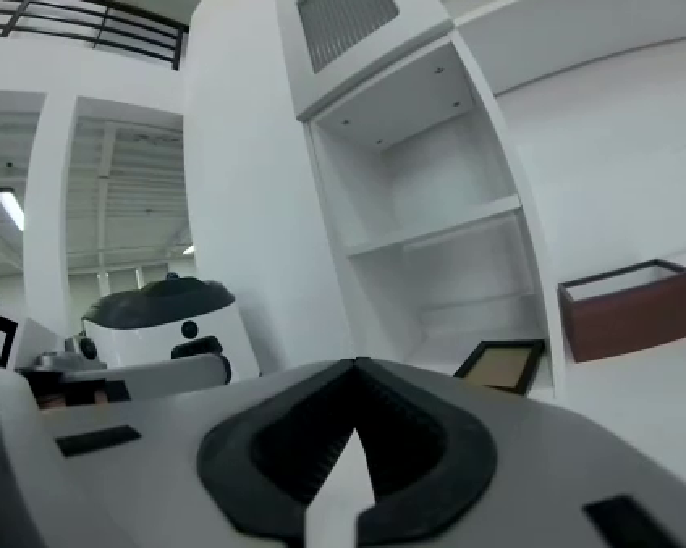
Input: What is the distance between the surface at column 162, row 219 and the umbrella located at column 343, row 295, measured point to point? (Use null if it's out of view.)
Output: null
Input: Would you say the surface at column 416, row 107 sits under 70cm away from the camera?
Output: Yes.
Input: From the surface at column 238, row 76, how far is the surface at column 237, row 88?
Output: 6.7cm.
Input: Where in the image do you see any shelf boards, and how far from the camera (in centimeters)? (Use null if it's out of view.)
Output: column 444, row 227, 29.4cm
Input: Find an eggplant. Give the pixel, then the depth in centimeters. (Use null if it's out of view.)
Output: null
